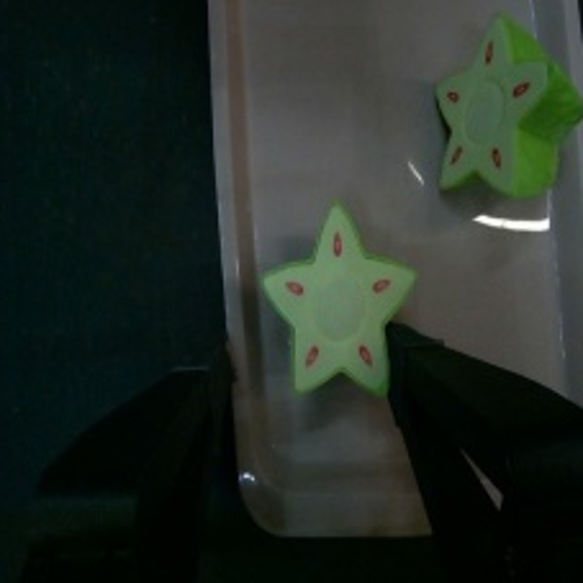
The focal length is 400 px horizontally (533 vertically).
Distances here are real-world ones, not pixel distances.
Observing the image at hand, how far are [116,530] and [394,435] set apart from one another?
0.351 ft

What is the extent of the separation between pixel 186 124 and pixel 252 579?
0.422 feet

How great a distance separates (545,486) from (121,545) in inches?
2.96

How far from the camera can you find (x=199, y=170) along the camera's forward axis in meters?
0.149

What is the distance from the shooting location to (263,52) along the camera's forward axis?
15.4 cm

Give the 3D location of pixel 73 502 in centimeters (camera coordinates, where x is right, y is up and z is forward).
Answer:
(-3.8, -2.7, 7.0)

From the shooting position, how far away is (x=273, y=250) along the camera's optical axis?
0.496ft

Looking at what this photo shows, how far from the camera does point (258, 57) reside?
154 mm

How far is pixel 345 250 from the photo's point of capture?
0.433 feet

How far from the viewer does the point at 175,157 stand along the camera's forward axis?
0.149 meters

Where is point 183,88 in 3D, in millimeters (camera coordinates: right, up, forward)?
(-40, 57, 150)

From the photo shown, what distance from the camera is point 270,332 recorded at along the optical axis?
0.490 feet

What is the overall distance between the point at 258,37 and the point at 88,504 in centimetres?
13.4

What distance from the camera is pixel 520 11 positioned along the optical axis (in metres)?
0.159

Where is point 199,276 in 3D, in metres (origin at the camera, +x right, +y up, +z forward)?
(-0.034, 0.004, 0.148)

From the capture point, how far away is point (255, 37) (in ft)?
0.505
